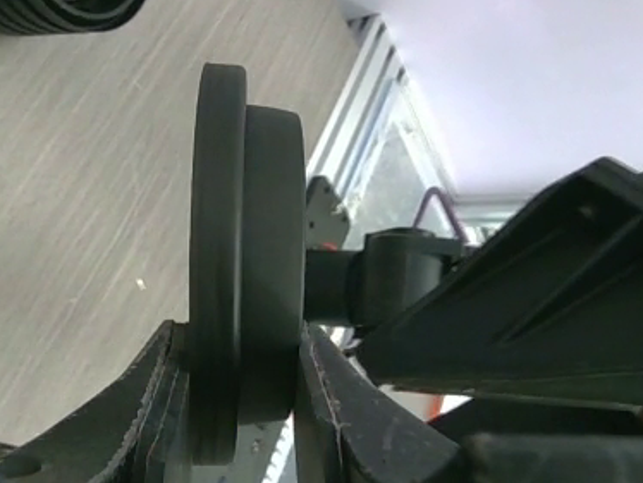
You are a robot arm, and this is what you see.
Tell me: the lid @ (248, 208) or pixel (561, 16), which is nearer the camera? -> The lid @ (248, 208)
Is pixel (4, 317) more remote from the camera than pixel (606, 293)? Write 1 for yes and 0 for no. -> 1
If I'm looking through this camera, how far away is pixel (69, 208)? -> Approximately 14.8 inches
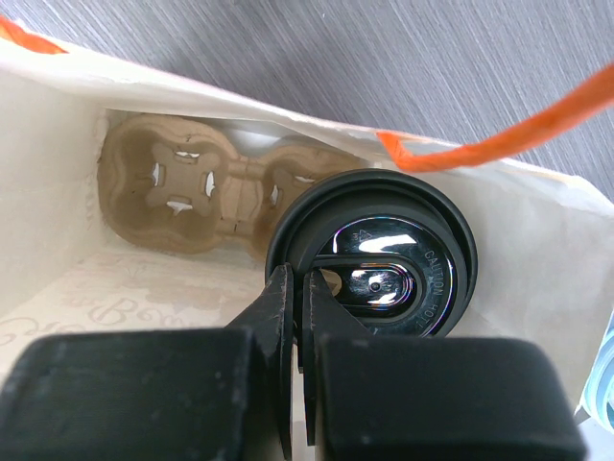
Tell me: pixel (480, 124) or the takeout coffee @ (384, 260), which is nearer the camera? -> The takeout coffee @ (384, 260)
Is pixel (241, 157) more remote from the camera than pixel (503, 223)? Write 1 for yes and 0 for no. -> 1
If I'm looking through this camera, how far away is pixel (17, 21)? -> Approximately 11.3 inches
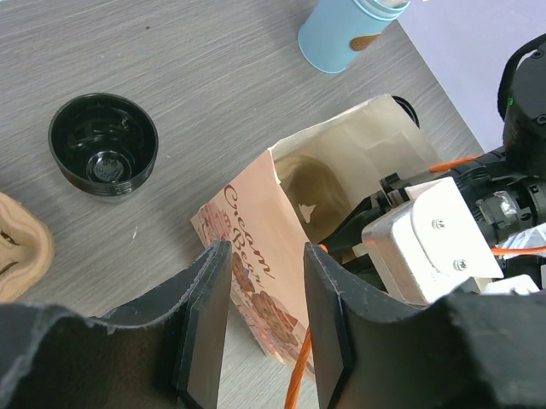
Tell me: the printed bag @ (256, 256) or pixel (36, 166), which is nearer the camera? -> The printed bag @ (256, 256)
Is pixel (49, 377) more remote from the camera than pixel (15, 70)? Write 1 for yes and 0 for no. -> 0
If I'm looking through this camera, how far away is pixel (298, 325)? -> Approximately 10.8 inches
